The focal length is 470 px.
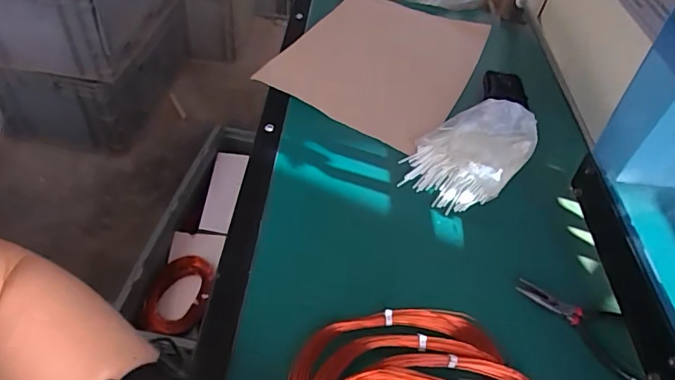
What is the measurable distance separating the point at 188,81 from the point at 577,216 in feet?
5.754

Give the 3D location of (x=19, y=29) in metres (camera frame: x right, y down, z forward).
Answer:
(-0.860, -0.435, 1.277)

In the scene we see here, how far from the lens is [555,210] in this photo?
52.9 cm

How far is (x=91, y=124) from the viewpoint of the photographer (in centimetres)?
150.1

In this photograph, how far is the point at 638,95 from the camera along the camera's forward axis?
20.32 inches

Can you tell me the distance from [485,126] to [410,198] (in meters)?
0.140

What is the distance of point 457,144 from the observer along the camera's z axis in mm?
558

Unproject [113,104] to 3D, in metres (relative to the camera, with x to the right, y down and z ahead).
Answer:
(-0.681, -0.262, 1.439)

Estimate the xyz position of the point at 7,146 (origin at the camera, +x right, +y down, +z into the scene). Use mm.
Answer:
(-1093, -146, 1579)

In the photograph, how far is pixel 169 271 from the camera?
1.053 metres

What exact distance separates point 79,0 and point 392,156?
3.395 ft

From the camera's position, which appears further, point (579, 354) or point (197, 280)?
point (197, 280)

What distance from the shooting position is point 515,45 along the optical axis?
84.7cm

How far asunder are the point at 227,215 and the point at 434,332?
0.843 meters

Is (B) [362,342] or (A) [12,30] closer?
(B) [362,342]

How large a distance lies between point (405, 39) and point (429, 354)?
621 mm

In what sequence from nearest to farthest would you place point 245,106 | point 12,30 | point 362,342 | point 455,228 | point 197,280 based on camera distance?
point 362,342
point 455,228
point 197,280
point 12,30
point 245,106

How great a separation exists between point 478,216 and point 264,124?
0.271 meters

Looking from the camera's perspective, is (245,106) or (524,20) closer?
(524,20)

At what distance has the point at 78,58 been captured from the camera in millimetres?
1320

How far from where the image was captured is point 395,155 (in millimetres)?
558

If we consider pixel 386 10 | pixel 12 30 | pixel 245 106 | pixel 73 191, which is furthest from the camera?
pixel 245 106

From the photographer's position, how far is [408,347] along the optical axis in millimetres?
384
